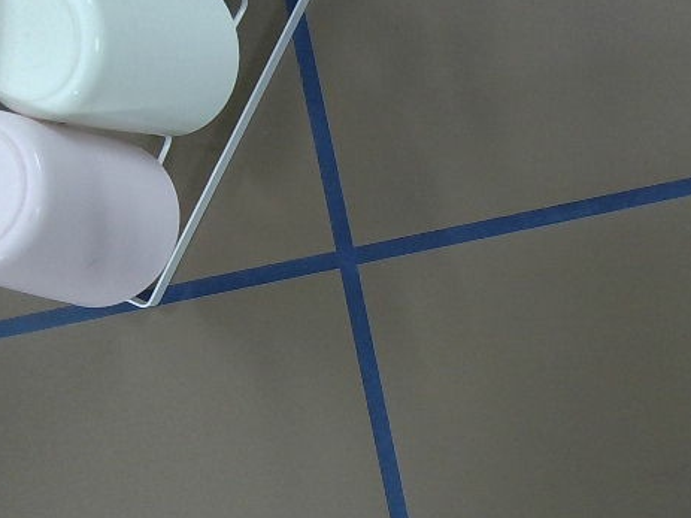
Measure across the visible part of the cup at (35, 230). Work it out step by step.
True span ~ 6.1 cm
Edges: (21, 291), (61, 126)
Apparent span = sqrt((61 - 21)**2 + (291 - 126)**2) = 170 px
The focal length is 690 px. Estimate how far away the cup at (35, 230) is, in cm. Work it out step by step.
Distance from the camera = focal length * true span / apparent span = 690 * 6.1 / 170 = 24.8 cm
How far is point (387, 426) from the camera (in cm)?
39.0
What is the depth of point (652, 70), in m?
0.394
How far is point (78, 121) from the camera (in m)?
0.254
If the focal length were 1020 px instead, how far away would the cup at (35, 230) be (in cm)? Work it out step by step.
Distance from the camera = focal length * true span / apparent span = 1020 * 6.1 / 170 = 36.6 cm
